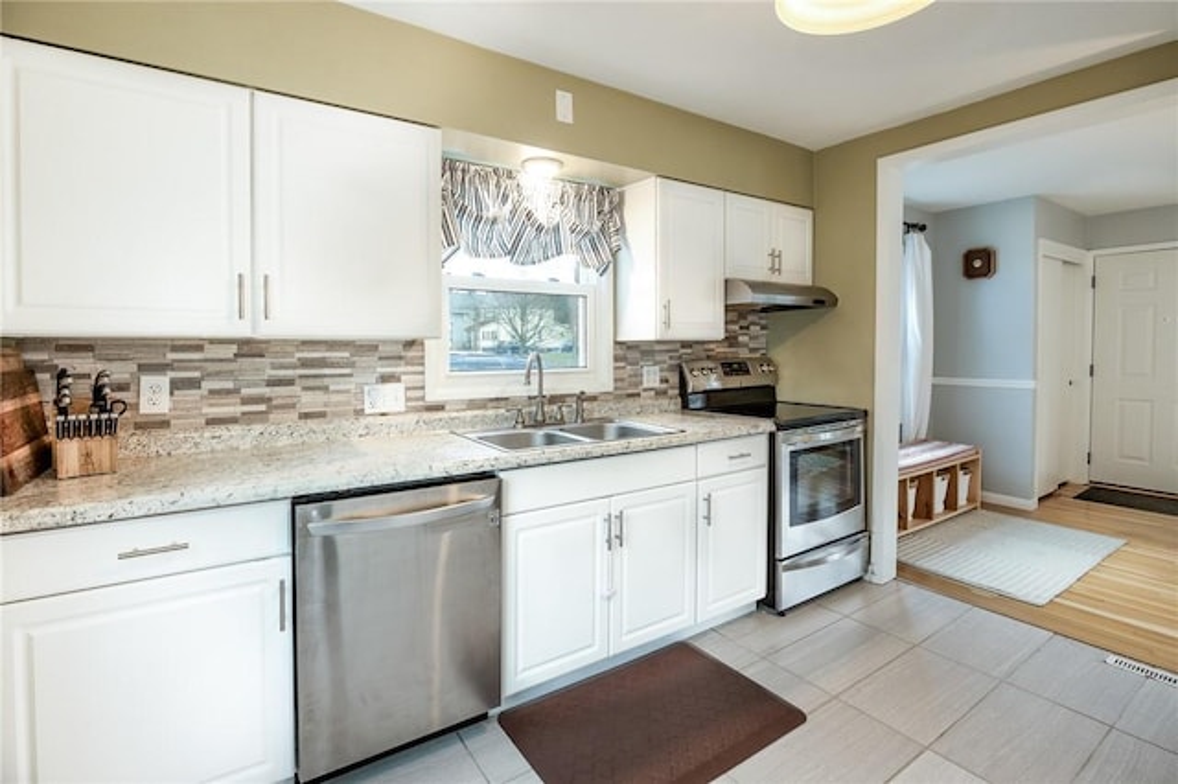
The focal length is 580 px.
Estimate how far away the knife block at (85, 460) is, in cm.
159.4
